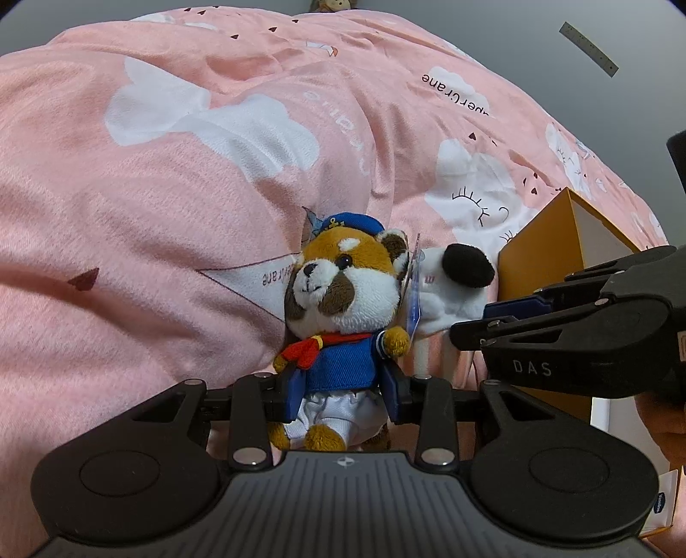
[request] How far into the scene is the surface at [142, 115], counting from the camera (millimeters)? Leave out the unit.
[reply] 132
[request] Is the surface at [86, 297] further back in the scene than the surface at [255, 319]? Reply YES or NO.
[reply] NO.
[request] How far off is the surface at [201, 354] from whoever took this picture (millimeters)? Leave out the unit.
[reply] 115
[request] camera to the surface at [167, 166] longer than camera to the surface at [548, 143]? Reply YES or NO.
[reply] NO.
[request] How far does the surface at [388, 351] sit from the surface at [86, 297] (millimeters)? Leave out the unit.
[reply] 121
